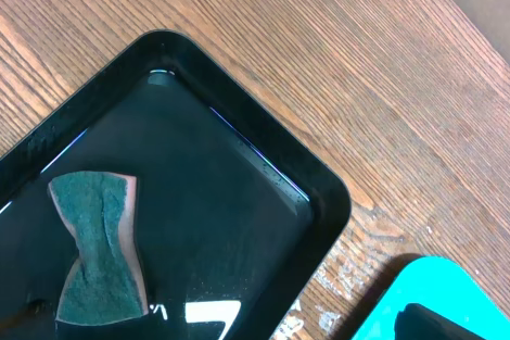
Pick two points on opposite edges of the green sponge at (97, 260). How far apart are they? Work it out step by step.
Physical size ≈ 8.9 cm
Edges: (92, 172), (102, 324)
Size in the image = √((102 - 92)² + (324 - 172)²) = 152 px
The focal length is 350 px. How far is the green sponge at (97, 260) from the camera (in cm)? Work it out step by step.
Depth = focal length · physical size / size in the image = 350 · 8.9 / 152 = 20.5 cm
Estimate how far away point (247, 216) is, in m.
0.262
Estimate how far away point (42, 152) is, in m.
0.218
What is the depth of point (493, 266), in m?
0.323
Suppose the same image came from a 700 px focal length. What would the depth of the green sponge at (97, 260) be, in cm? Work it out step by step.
Depth = focal length · physical size / size in the image = 700 · 8.9 / 152 = 41.0 cm
